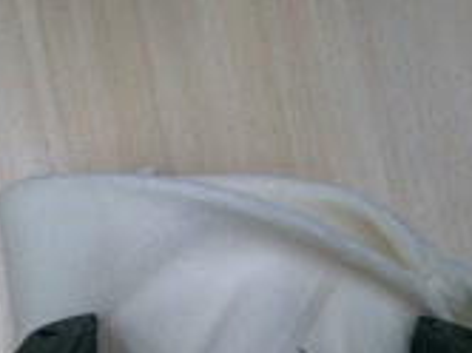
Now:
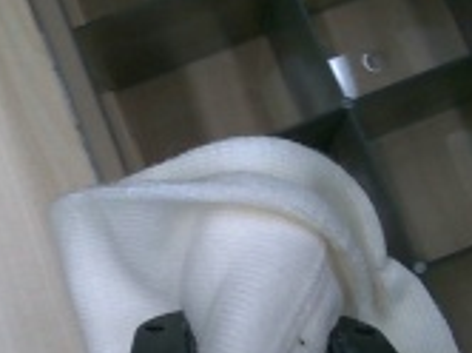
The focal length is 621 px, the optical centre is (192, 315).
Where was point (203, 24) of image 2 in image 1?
out of view
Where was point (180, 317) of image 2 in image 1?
moved
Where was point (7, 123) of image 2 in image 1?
out of view
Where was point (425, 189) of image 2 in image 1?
out of view
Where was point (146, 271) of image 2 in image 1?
moved
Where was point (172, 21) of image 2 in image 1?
out of view
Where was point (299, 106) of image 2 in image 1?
out of view
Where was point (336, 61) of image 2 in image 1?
out of view
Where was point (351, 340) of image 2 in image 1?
on the gripper
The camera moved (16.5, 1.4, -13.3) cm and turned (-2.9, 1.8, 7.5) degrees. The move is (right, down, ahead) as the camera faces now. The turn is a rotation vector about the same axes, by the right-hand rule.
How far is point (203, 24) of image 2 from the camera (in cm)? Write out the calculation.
In image 1: out of view, so can't triangulate
Depth ≈ 23.3 cm
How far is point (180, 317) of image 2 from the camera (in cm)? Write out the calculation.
In image 1: it moved, so can't triangulate
Depth ≈ 10.3 cm
